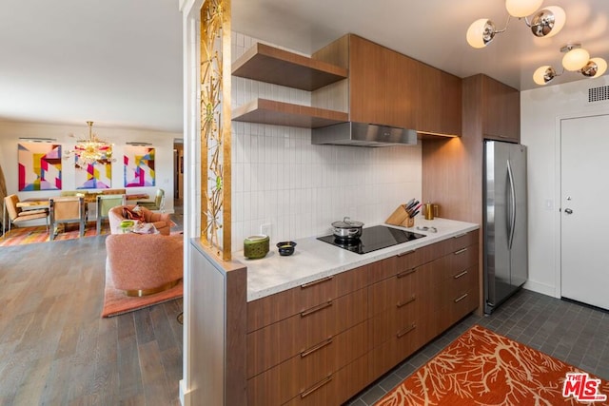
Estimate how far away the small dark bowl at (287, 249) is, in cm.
177.1
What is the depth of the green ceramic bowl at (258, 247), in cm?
168.4
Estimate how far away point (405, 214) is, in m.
2.717
